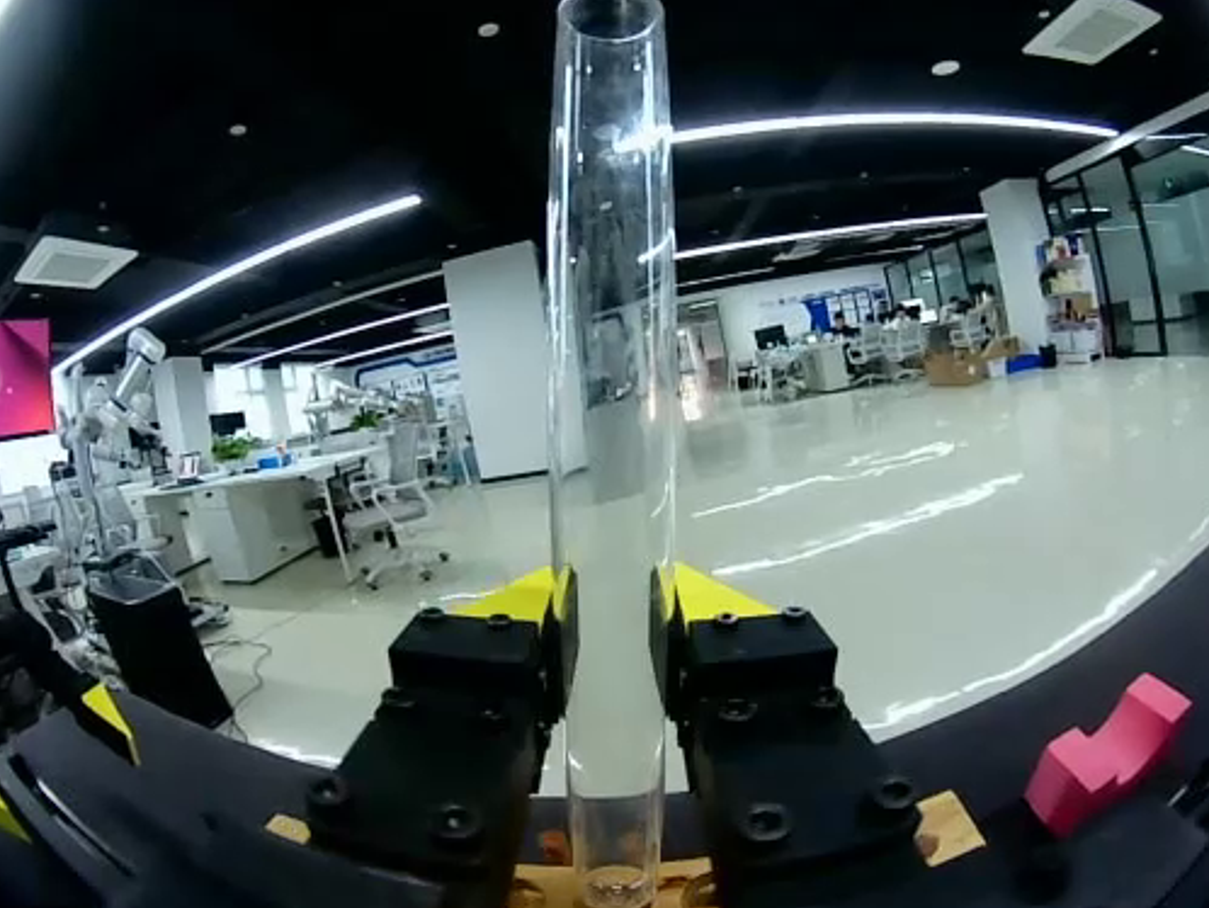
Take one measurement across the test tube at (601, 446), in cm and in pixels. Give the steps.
Physical span ≈ 2.2 cm
Edge pixels: (549, 446), (673, 446)
Span in the image = 673 - 549 = 124 px
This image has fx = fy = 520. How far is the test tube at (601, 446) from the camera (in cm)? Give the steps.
Depth = focal length * physical span / span in the image = 520 * 2.2 / 124 = 9.2 cm
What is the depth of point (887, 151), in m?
4.26
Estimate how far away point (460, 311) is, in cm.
500.6
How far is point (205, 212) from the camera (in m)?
2.58
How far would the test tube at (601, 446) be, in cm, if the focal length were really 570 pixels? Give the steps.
Depth = focal length * physical span / span in the image = 570 * 2.2 / 124 = 10.1 cm
